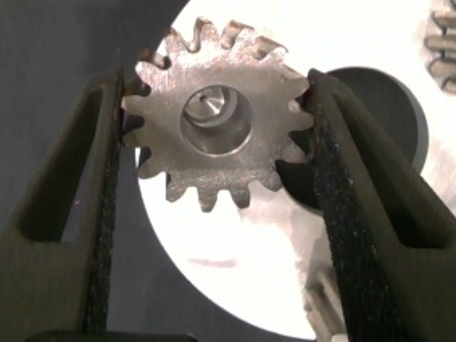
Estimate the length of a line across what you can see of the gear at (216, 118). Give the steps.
Actual size ≈ 3.7 cm
Edges: (196, 186), (244, 27)
Size in pixels = √((244 - 196)² + (186 - 27)²) = 166 px
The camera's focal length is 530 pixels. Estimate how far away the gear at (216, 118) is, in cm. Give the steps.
Distance = focal length × actual size / size in pixels = 530 × 3.7 / 166 = 11.8 cm
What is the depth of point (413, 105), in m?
0.170
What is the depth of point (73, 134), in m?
0.097
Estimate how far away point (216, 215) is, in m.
0.170
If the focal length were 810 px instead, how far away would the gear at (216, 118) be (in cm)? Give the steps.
Distance = focal length × actual size / size in pixels = 810 × 3.7 / 166 = 18.1 cm
